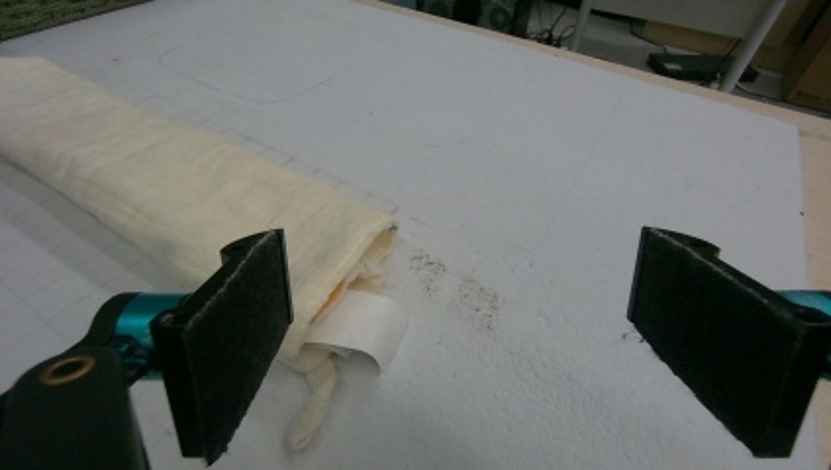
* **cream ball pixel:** not in frame
